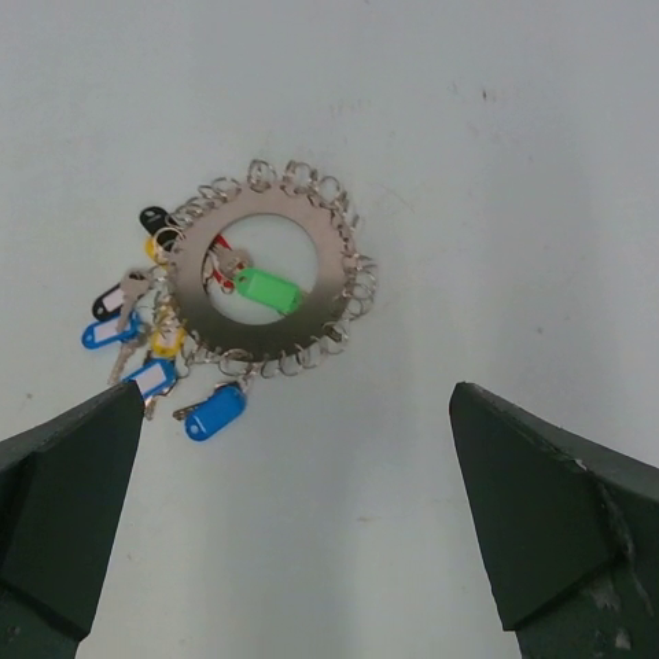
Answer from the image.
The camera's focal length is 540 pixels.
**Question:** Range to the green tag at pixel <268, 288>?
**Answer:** 15.0 in

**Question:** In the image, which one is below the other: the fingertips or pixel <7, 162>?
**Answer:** The fingertips

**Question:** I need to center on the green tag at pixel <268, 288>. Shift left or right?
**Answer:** Left

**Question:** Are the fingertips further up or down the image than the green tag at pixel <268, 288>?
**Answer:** Down

